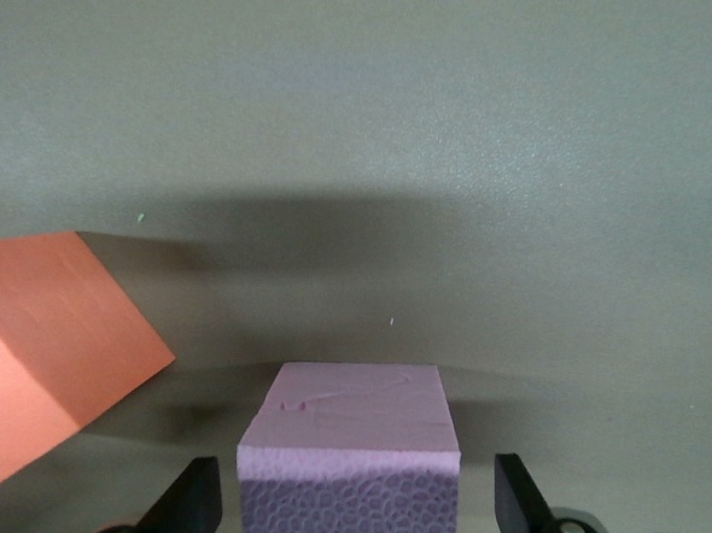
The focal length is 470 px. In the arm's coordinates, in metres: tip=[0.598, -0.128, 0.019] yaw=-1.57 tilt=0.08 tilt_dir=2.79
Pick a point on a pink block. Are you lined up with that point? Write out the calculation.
Pink block: pixel (350, 455)
Where the gripper would land: (357, 461)
Offset right in the picture ~ 0.002 m
Offset up in the picture ~ 0.022 m
Picture right, in the arm's axes = (cos(yaw), sin(yaw)) = (cos(-1.57), sin(-1.57)) = (0.001, -1.000)
Picture up, in the arm's axes = (-sin(yaw), cos(yaw)) = (1.000, 0.001)
Move = offset right * picture right + offset up * picture up = 0.002 * (0.001, -1.000) + 0.022 * (1.000, 0.001) = (0.022, -0.002) m
Target = tip + move = (0.598, -0.128) + (0.022, -0.002) = (0.620, -0.130) m
Length of the move = sqrt(0.022**2 + (-0.002)**2) = 0.022 m
Lined up (within 0.02 m)? 0.022 >= 0.02, so no
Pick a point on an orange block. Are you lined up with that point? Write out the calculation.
Orange block: pixel (79, 346)
Where the gripper would land: (357, 461)
Offset right in the picture ~ -0.088 m
Offset up in the picture ~ 0.045 m
Picture right, in the arm's axes = (cos(yaw), sin(yaw)) = (cos(-1.57), sin(-1.57)) = (0.001, -1.000)
Picture up, in the arm's axes = (-sin(yaw), cos(yaw)) = (1.000, 0.001)
Move = offset right * picture right + offset up * picture up = -0.088 * (0.001, -1.000) + 0.045 * (1.000, 0.001) = (0.045, 0.088) m
Target = tip + move = (0.598, -0.128) + (0.045, 0.088) = (0.643, -0.040) m
Length of the move = sqrt(0.045**2 + 0.088**2) = 0.099 m
Lined up (within 0.02 m)? 0.099 >= 0.02, so no
